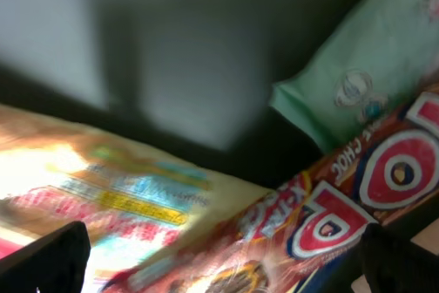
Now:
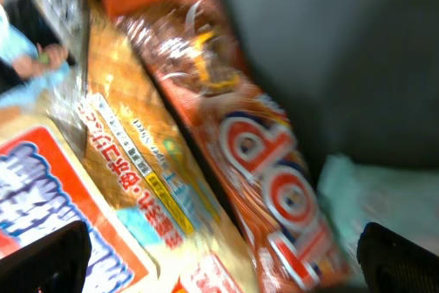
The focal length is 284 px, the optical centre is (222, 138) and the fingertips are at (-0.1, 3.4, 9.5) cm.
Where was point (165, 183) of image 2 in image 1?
[120, 192]
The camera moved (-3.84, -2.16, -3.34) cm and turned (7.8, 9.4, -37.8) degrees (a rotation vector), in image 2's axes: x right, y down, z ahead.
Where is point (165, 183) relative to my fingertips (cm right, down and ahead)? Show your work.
In image 1: (120, 192)
Lens distortion: small
Without the rotation = (120, 192) rotated by (-7.8, -9.4, 37.8) degrees = (38, 138)
Disparity in x = 38 − 165 = -127 px
Pixels from centre = 38 − 222 = -184 px
Depth = (focal length × move right − pixels from centre × move ahead) ÷ disparity = (284 × (-3.84) − (-184) × (-3.34)) ÷ (-127) = (-1090.56 − 614.56) ÷ (-127) = -1705.12 ÷ (-127) = 13.4 cm
Right of the camera = (x − centre x) × depth ÷ focal length = (165 − 222) × 13.4 ÷ 284 = -2.7 cm
Down from the camera = (y − centre y) × depth ÷ focal length = (183 − 138) × 13.4 ÷ 284 = 2.1 cm
Offset = (right, down, depth) − fingertips = (-2.7, 2.1, 13.4) − (-0.1, 3.4, 9.5) = (-2.6, -1.3, 3.9) cm
Would the fingertips close on that exact spot? no
